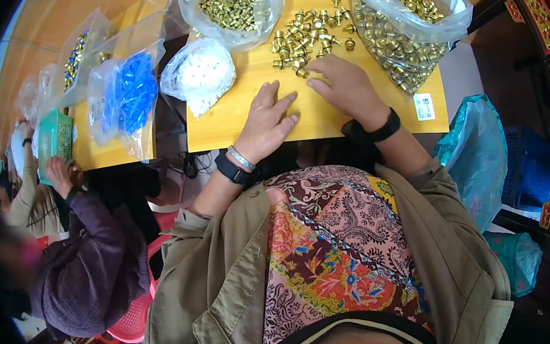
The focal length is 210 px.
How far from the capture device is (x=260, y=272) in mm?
166

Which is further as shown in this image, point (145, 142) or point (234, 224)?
point (145, 142)

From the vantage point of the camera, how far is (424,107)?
352mm

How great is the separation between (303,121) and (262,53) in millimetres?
177

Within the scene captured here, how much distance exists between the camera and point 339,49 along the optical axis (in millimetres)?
369

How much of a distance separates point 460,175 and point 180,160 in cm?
122.6

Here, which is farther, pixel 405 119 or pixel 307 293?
pixel 405 119

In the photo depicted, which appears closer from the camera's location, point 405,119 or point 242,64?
point 405,119

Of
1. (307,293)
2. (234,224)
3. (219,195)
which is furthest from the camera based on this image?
(219,195)

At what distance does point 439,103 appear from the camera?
1.126 feet

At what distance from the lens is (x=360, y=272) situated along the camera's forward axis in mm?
163

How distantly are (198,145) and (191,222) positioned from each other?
0.189m

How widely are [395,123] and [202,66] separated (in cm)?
37.0

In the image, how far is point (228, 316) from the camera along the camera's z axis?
0.435 feet

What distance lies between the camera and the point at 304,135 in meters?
0.394

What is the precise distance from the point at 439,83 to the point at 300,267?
48.7cm

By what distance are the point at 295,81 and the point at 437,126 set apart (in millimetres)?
333

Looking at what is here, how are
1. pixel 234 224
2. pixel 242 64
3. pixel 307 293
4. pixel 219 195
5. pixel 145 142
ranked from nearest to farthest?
pixel 307 293, pixel 234 224, pixel 219 195, pixel 242 64, pixel 145 142

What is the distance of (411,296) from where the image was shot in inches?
4.69

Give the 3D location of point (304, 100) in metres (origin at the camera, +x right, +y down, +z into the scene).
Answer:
(0.058, -0.143, 0.396)

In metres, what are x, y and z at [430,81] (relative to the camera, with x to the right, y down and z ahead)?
(0.346, -0.206, 0.339)

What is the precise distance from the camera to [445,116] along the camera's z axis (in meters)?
0.343

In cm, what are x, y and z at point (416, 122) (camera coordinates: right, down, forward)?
(29.7, -10.5, 35.9)
